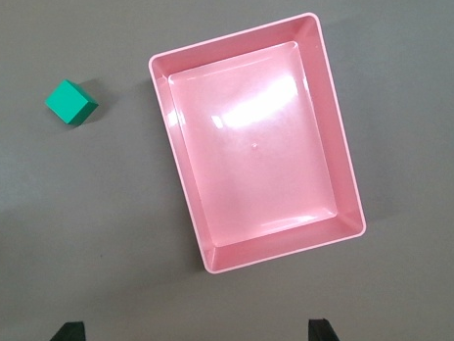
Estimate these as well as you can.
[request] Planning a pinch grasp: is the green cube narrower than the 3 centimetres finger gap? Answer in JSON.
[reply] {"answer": false}
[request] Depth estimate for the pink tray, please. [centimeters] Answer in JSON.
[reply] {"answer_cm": 62.0}
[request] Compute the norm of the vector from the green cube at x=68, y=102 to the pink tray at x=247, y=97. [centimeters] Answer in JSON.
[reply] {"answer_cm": 27.8}
